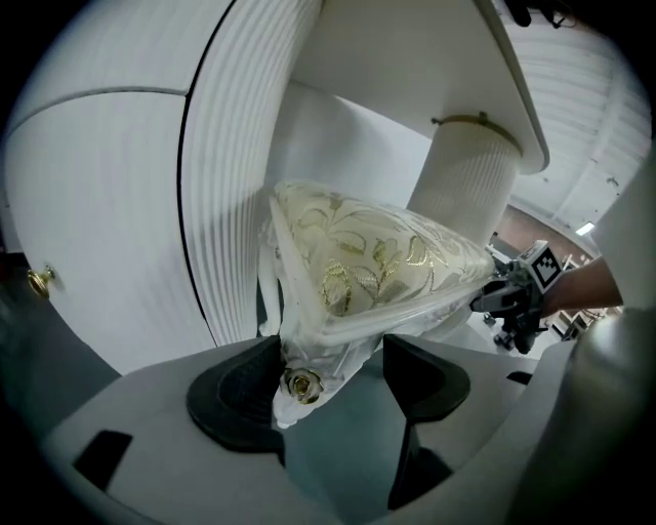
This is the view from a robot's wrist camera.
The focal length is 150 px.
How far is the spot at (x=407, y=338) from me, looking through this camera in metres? Somewhere near 0.075 metres.
